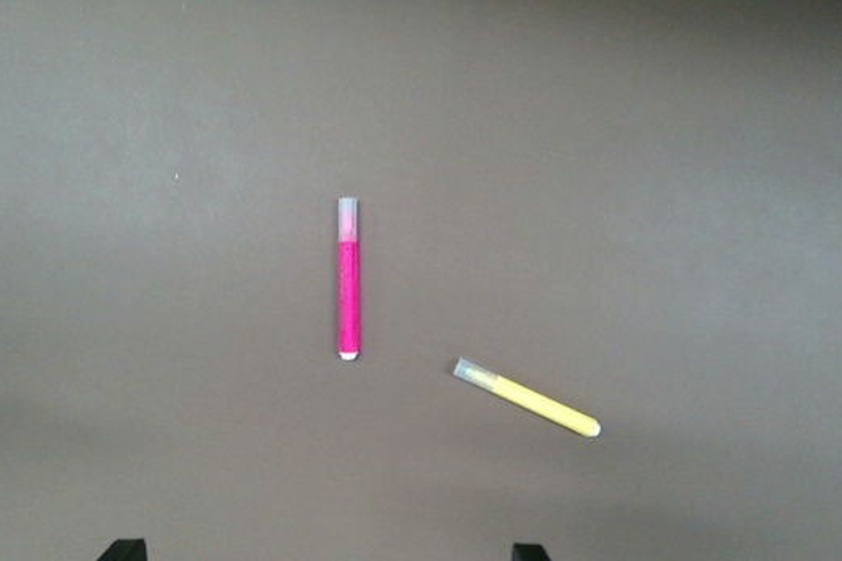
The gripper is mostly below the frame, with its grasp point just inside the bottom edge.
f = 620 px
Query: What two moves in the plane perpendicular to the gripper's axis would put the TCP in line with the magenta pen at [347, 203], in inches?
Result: left 0.4, up 4.9
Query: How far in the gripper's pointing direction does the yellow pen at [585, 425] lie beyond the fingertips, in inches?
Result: 13.9
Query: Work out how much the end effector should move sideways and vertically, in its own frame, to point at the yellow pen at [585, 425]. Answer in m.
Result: right 0.190, down 0.060
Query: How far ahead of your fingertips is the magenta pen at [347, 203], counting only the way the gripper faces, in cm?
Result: 36.3
